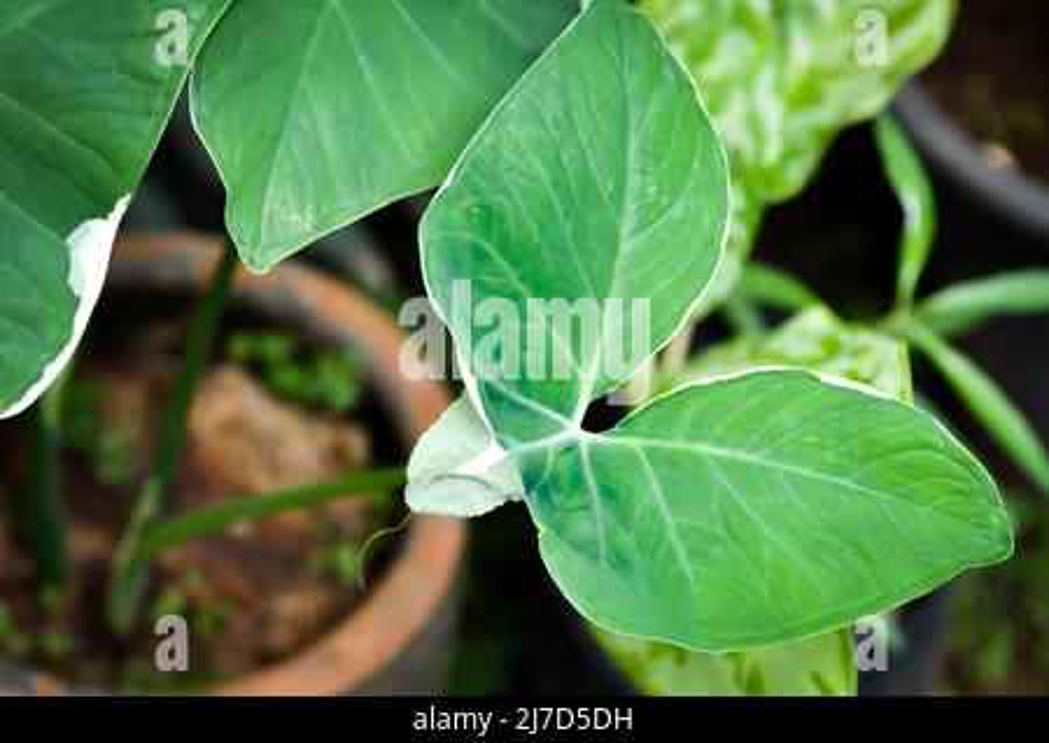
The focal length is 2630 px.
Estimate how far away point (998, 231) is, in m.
1.311
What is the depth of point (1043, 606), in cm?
134.1
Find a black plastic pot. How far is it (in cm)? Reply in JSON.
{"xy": [893, 681], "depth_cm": 117.3}
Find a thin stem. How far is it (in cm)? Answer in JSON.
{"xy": [169, 450], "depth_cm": 101.2}
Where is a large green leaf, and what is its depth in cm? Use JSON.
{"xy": [758, 511], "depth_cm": 79.8}
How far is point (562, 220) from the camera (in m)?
0.800
